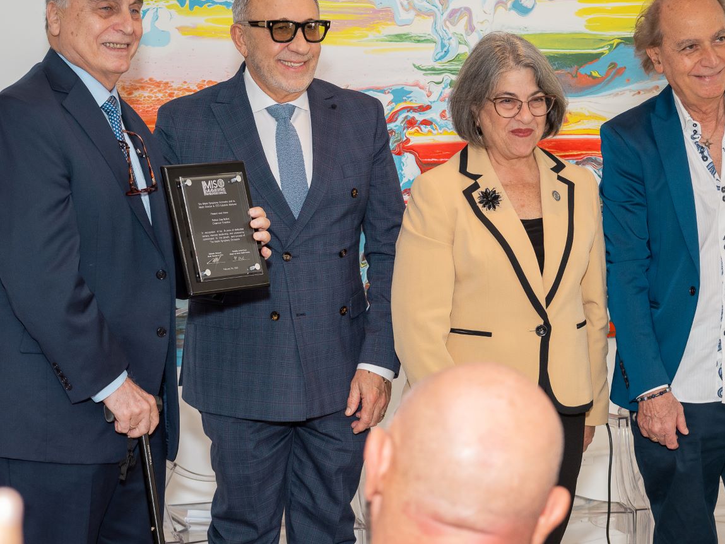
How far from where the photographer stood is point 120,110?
2491 millimetres

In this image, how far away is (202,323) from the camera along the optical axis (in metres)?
2.82

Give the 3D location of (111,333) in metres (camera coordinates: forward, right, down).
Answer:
(2.33, -0.60, 0.15)

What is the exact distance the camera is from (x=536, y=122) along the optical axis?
2667 millimetres

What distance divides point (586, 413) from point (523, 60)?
1.03 meters

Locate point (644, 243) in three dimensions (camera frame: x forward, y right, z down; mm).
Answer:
(2772, 825, -82)

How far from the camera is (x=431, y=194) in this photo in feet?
8.63

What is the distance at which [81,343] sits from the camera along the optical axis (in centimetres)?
223

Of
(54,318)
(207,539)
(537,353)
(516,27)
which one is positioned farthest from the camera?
(516,27)

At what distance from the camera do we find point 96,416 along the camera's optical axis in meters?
2.33

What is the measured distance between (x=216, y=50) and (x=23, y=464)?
1.90 metres

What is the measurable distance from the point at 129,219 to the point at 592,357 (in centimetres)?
137

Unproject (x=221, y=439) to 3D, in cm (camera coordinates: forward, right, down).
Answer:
(277, -40, 48)

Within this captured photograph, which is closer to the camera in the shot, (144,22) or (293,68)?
(293,68)

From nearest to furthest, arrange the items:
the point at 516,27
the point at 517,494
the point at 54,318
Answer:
the point at 517,494
the point at 54,318
the point at 516,27

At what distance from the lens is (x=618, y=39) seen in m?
4.12

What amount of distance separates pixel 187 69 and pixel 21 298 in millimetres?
1658

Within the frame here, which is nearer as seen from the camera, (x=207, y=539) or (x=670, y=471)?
(x=670, y=471)

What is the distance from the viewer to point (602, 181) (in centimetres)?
285

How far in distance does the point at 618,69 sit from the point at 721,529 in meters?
2.19

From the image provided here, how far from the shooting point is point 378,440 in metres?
1.20

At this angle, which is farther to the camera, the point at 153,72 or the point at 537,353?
the point at 153,72

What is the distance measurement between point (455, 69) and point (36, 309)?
228 centimetres
